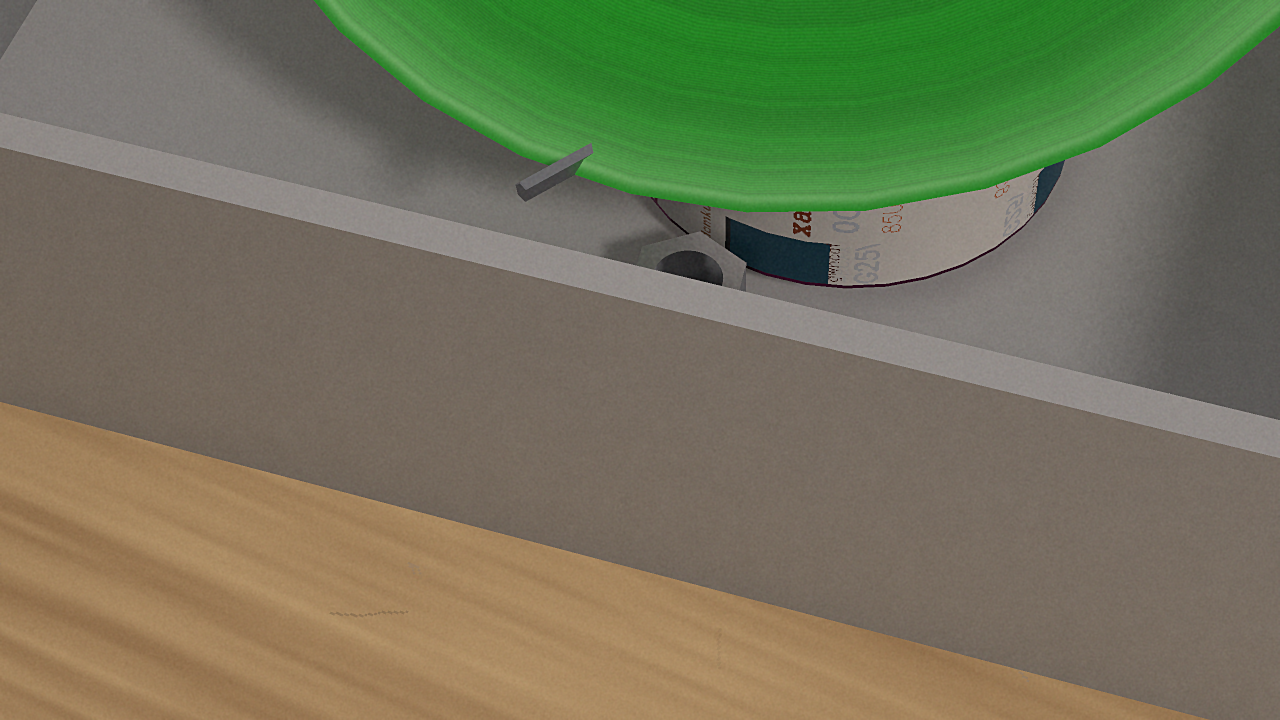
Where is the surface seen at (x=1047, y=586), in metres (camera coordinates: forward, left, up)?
(0.453, -0.065, -0.036)

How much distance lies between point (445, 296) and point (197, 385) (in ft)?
0.213

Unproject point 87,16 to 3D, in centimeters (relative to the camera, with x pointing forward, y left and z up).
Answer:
(56.6, 11.0, 6.8)

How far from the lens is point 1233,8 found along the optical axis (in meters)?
0.478

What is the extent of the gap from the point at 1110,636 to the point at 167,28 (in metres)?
0.228

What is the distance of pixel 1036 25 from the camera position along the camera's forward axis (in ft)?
1.613

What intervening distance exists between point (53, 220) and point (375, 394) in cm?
6.0

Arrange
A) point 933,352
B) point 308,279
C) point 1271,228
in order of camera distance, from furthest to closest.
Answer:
point 1271,228 → point 308,279 → point 933,352

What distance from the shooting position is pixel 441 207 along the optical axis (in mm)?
535

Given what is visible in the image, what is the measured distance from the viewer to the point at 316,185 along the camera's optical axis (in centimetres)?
53.8

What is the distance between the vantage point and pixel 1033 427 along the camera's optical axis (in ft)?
1.384

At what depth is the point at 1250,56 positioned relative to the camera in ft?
1.817

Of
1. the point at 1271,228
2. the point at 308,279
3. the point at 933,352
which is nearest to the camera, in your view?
the point at 933,352

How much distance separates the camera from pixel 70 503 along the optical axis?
19.66 inches

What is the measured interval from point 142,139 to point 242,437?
0.262ft

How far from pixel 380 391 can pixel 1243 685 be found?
14.8cm

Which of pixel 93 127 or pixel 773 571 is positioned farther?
pixel 93 127

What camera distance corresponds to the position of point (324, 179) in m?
0.539

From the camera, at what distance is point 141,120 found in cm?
54.9

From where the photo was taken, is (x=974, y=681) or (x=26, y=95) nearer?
(x=974, y=681)

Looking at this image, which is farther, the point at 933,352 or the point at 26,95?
the point at 26,95

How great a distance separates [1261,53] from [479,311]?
19.1 cm

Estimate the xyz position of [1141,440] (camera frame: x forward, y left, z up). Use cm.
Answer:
(41.6, -7.3, -1.2)
